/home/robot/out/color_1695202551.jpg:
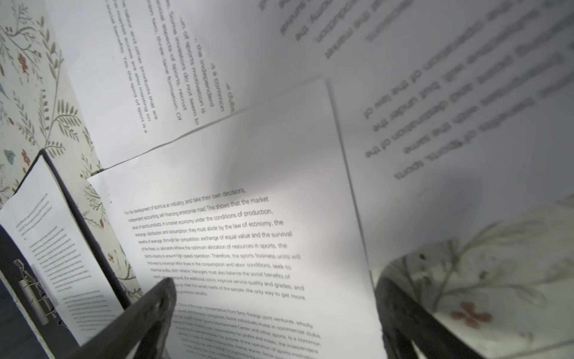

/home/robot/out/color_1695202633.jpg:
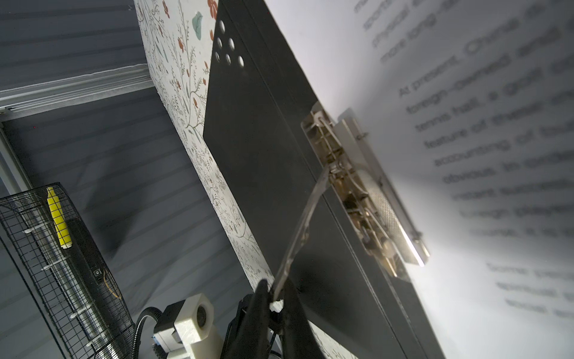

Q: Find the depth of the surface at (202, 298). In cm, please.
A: 21.3 cm
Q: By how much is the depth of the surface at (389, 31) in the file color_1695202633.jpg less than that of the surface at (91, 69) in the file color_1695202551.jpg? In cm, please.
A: 6.5 cm
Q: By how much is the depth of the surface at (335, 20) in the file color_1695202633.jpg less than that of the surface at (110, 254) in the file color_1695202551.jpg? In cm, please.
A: 11.9 cm
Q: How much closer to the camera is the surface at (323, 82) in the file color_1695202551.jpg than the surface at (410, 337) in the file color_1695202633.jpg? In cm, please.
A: 4.4 cm
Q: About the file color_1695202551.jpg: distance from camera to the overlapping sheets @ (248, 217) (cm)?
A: 11.5 cm
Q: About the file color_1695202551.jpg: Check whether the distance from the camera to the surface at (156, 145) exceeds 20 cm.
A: no
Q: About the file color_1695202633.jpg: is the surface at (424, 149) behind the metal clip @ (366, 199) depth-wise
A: no
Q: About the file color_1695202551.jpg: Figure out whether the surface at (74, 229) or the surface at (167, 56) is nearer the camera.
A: the surface at (167, 56)
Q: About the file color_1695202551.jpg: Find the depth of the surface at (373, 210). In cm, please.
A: 8.6 cm
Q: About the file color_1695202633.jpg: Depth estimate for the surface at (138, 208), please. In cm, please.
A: 58.2 cm
